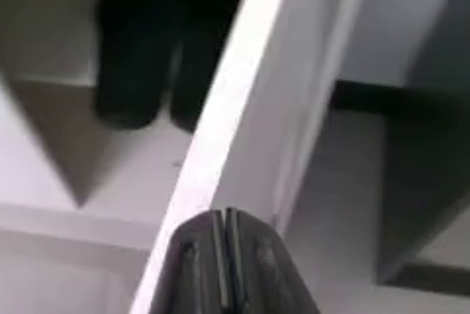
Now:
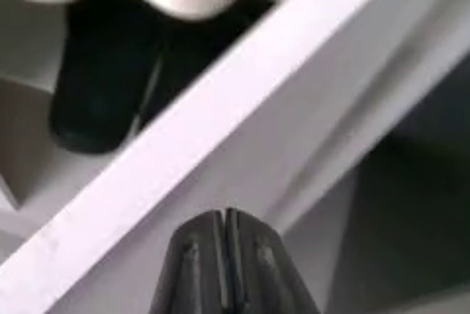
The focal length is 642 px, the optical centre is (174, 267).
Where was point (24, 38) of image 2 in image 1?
[64, 46]
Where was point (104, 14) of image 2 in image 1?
[126, 12]
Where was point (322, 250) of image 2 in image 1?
[363, 212]
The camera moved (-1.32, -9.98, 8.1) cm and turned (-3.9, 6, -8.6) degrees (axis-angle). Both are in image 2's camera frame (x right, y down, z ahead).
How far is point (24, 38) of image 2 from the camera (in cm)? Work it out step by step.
In image 1: (64, 46)
Lens distortion: small
With the camera's turn undone = (64, 46) rotated by (3.9, -6, 8.6) degrees = (29, -29)
Parallax in y = -29 - 38 = -67 px
Pixels from centre = -29 - 267 = -296 px
Depth = (focal length × move down - pixels from centre × move ahead) / parallax = (642 × (-9.98) - (-296) × 8.1) / (-67) = (-6407.16 - (-2397.6)) / (-67) = -4009.56 / (-67) = 59.8 cm
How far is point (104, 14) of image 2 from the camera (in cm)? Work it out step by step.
In image 1: (126, 12)
Lens distortion: small
With the camera's turn undone = (126, 12) rotated by (3.9, -6, 8.6) degrees = (99, -53)
Parallax in y = -53 - 14 = -67 px
Pixels from centre = -53 - 267 = -320 px
Depth = (focal length × move down - pixels from centre × move ahead) / parallax = (642 × (-9.98) - (-320) × 8.1) / (-67) = (-6407.16 - (-2592)) / (-67) = -3815.16 / (-67) = 56.9 cm
